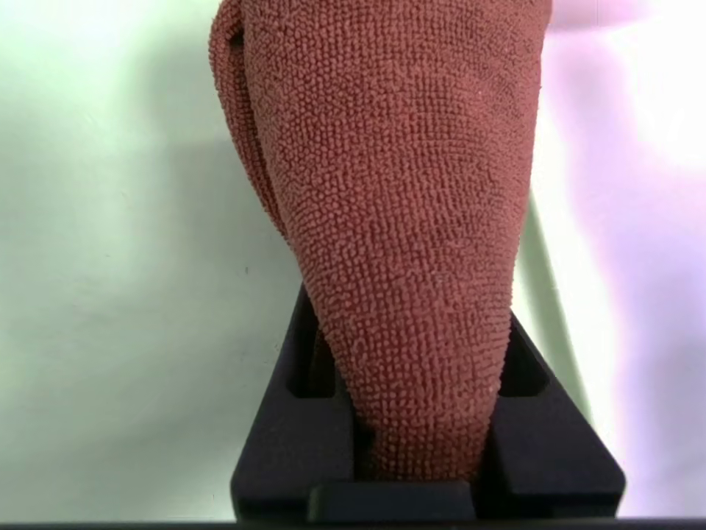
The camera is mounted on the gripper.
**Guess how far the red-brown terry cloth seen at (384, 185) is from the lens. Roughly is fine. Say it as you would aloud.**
Seventy-two millimetres

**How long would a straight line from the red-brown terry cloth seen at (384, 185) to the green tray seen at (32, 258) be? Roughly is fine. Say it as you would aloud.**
One hundred forty-two millimetres

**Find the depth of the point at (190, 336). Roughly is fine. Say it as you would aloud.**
One hundred sixty-seven millimetres

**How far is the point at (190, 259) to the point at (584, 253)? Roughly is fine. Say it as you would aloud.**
One hundred sixty-eight millimetres

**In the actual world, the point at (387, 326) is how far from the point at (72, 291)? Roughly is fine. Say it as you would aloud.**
One hundred thirty-four millimetres

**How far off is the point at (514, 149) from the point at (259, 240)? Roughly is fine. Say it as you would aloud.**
One hundred fourteen millimetres

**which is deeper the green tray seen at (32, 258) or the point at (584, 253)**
The point at (584, 253)

